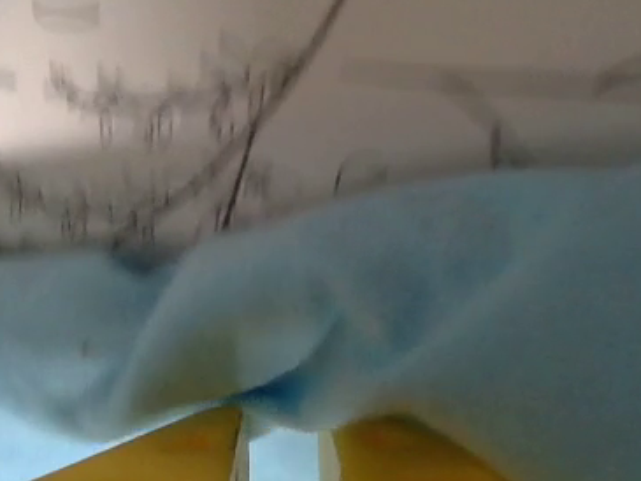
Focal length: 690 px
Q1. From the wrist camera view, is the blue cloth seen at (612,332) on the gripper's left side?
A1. no

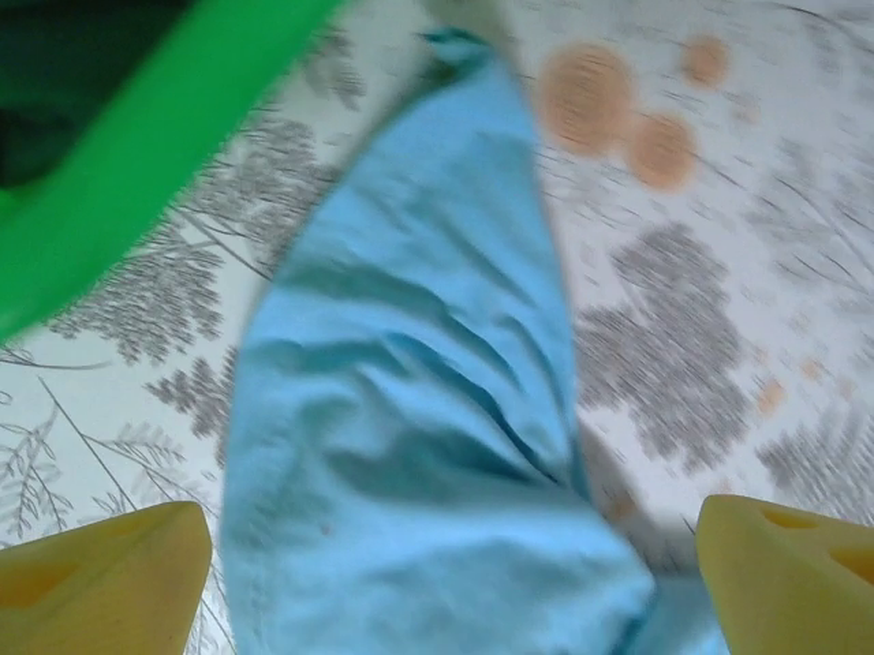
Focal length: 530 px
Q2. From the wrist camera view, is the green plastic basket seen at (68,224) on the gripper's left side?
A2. yes

